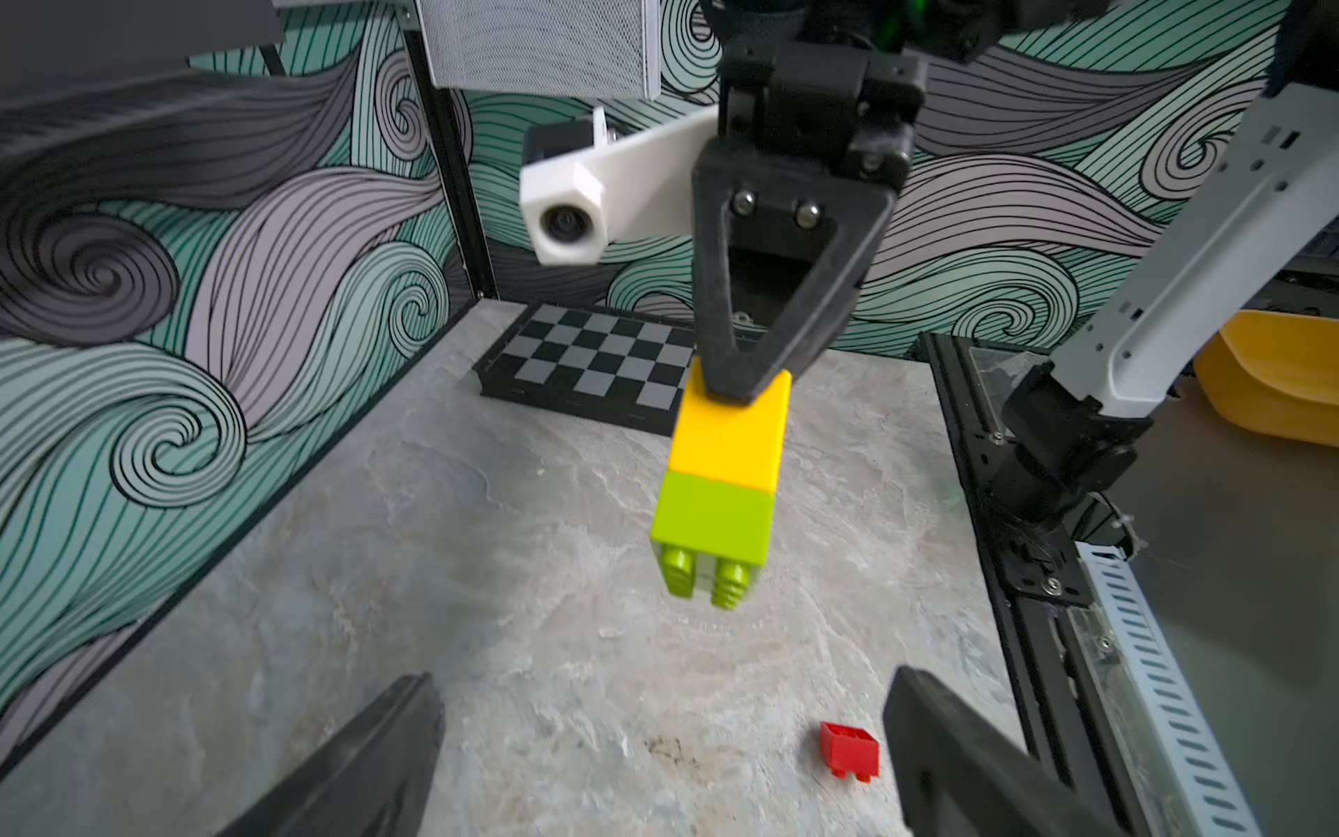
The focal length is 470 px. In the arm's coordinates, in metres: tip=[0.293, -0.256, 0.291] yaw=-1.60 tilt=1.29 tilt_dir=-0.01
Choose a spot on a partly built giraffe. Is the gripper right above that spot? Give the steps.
Partly built giraffe: at (724, 464)
Where the gripper would land: below the image
Error right in the image ≈ 0.018 m
Error up in the image ≈ 0.062 m
Image right, in the arm's axes = (cos(yaw), sin(yaw)) = (cos(-1.60), sin(-1.60)) = (-0.029, -1.000)
Image up, in the arm's axes = (-sin(yaw), cos(yaw)) = (1.000, -0.029)
Move = error right · image right + error up · image up = 0.018 · (-0.029, -1.000) + 0.062 · (1.000, -0.029) = (0.061, -0.020) m
New position = tip + move = (0.293, -0.256) + (0.061, -0.020) = (0.354, -0.276) m
Length of the move = √(0.061² + (-0.020)²) = 0.064 m
Lined up (within 0.02 m)? 0.064 ≥ 0.02, so no
